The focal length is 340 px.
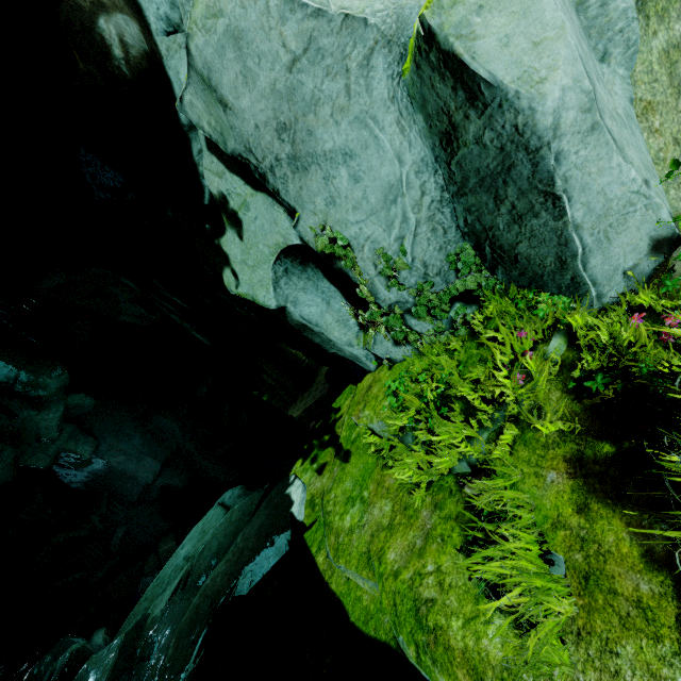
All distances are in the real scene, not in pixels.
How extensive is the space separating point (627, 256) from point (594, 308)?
1.66 feet

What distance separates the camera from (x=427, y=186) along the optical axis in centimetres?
340

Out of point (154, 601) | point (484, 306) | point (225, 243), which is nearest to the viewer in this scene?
point (484, 306)

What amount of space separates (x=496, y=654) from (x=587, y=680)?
61 cm

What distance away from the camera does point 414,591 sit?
3078mm

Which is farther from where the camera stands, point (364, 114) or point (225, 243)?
point (225, 243)

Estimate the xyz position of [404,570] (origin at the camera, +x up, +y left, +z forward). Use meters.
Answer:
(-2.24, -0.62, 3.30)

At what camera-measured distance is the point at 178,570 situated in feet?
35.7

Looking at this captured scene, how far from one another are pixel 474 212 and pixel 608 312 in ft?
4.90

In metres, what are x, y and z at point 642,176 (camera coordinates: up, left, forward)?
(1.30, -2.39, 2.70)

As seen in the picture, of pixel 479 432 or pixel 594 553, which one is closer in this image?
pixel 594 553

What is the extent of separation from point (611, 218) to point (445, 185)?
1434 mm

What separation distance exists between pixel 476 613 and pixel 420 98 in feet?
13.9

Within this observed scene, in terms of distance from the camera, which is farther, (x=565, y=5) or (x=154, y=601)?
(x=154, y=601)

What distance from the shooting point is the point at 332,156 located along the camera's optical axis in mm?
3385

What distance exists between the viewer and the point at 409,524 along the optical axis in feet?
12.2

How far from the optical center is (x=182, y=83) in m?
4.11

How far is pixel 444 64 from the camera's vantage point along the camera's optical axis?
8.54ft

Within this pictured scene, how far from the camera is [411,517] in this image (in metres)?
3.78

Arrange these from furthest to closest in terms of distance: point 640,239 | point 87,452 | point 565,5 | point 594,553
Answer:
point 87,452 → point 640,239 → point 565,5 → point 594,553

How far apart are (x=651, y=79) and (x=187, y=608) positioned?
11.7 metres

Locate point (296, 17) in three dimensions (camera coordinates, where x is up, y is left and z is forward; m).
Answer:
(2.63, 0.36, 2.78)

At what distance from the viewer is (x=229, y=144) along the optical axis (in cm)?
377
